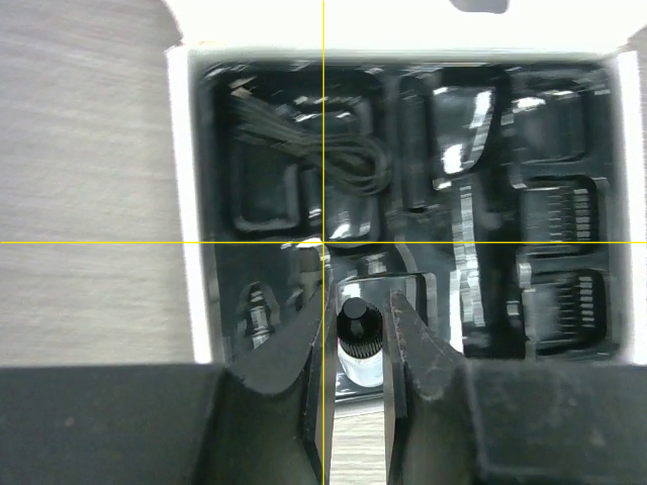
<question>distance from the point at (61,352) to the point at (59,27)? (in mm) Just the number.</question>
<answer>199</answer>
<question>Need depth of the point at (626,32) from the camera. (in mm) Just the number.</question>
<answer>246</answer>
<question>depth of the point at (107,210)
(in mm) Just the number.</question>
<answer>286</answer>
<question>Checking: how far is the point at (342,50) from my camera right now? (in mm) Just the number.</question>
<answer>240</answer>
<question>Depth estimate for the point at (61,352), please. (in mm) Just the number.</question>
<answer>286</answer>
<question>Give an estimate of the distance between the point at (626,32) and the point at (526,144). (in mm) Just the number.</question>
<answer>87</answer>
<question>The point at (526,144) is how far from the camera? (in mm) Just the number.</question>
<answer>267</answer>
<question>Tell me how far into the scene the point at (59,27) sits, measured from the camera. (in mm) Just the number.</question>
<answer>280</answer>
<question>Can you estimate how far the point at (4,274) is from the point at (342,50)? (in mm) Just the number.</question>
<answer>242</answer>
